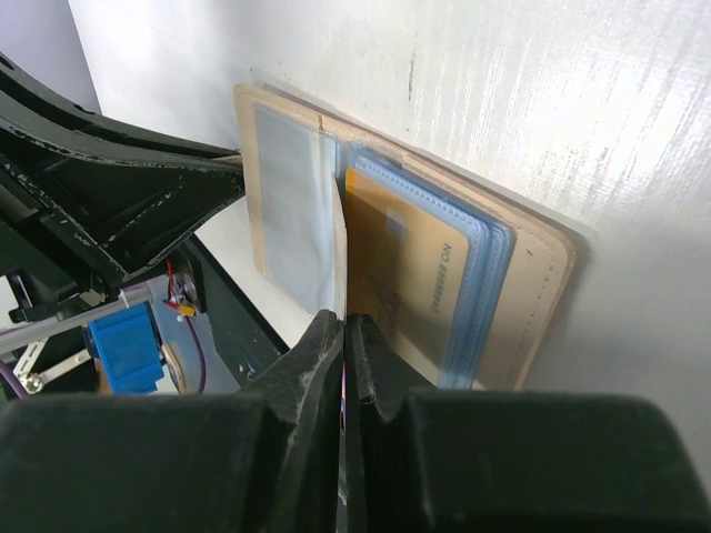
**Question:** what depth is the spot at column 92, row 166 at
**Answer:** Roughly 189 millimeters.

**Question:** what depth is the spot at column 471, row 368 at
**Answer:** Roughly 139 millimeters.

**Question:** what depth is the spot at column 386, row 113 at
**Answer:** Roughly 140 millimeters.

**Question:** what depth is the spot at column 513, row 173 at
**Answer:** Roughly 109 millimeters.

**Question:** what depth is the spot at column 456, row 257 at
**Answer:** Roughly 127 millimeters.

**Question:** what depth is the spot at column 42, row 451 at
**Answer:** Roughly 31 millimeters.

